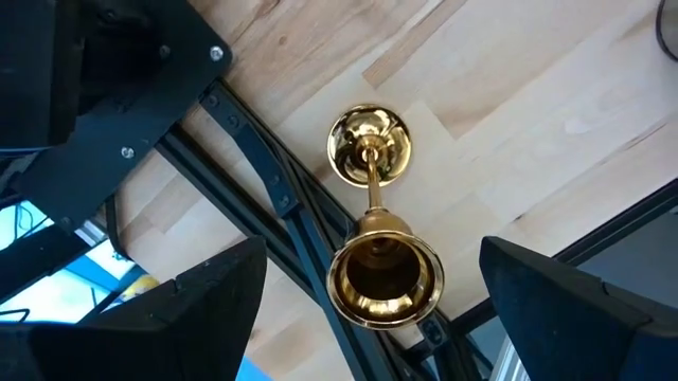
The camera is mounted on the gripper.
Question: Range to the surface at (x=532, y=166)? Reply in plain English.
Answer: I'd say 0.278 meters.

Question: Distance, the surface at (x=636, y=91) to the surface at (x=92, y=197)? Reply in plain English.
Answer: Looks like 0.433 meters.

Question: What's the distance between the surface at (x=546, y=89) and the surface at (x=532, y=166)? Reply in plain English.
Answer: Roughly 0.060 meters.

